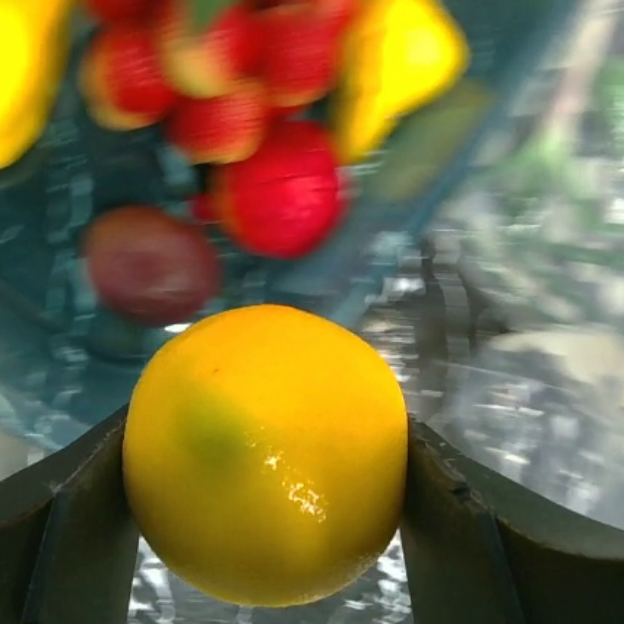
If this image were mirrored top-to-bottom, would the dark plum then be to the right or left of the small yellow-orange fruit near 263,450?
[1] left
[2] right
1
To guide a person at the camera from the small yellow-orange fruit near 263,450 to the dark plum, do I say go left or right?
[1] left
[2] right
1
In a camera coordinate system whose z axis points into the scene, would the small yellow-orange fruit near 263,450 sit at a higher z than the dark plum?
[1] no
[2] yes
1
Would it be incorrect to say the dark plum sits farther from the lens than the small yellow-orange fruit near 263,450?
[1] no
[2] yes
1
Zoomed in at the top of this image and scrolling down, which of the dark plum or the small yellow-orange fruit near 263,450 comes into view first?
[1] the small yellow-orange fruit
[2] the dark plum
2
